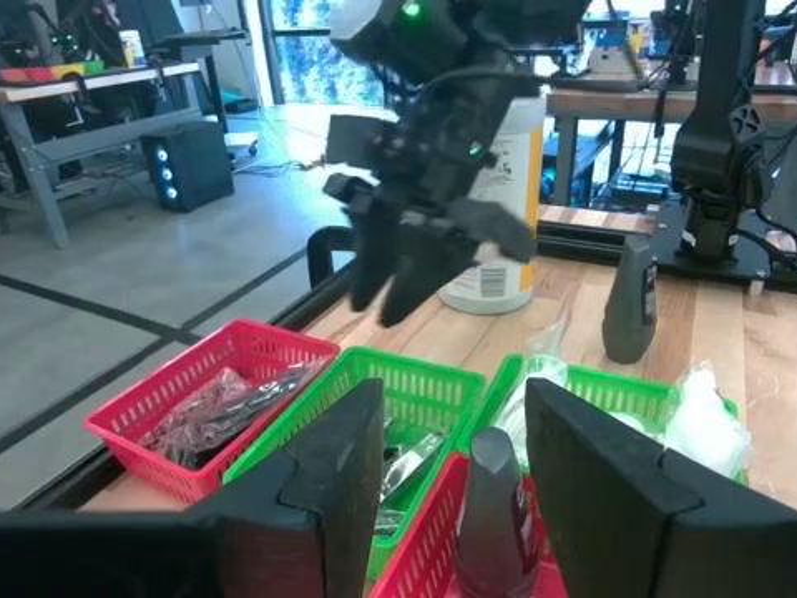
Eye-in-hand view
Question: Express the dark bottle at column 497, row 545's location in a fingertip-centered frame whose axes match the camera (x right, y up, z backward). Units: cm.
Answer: [2.9, -9.2, -13.7]

